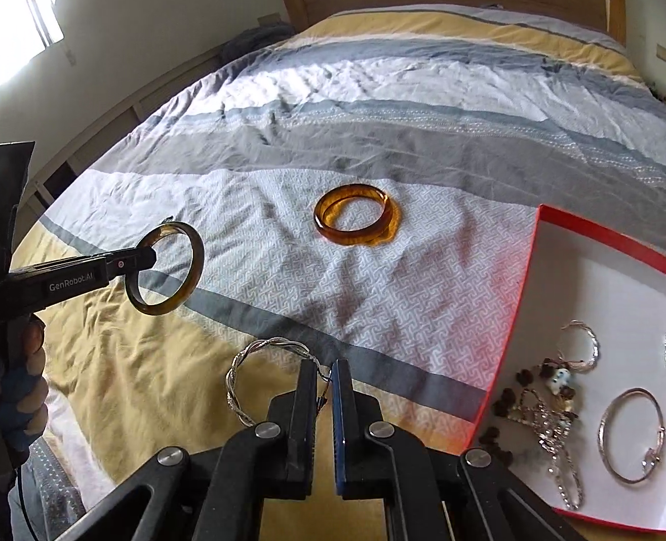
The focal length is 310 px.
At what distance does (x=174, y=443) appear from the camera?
0.604 ft

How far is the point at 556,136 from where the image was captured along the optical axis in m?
0.337

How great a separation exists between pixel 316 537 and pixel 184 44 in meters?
2.065

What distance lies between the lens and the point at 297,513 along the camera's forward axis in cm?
14.5

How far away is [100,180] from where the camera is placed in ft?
1.886

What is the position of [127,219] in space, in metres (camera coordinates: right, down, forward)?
(-0.330, -0.087, 0.421)

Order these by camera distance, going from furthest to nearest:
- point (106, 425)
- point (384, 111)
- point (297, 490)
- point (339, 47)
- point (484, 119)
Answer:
point (339, 47)
point (384, 111)
point (484, 119)
point (106, 425)
point (297, 490)

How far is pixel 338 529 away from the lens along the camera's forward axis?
135 millimetres

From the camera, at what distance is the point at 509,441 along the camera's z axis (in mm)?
147

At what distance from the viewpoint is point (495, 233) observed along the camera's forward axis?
25.1 centimetres

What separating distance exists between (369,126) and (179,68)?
1632 millimetres

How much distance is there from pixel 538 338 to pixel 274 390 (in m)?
0.189

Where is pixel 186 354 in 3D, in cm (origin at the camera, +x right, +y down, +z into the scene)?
(-12.3, 7.0, 23.5)

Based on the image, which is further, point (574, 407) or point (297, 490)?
point (574, 407)

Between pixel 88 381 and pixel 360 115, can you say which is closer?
pixel 88 381

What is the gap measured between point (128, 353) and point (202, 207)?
20.3cm

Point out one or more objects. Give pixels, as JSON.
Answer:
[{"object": "red box", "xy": [621, 247]}, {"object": "twisted silver bracelet", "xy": [241, 379]}]

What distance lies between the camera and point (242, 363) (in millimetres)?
221
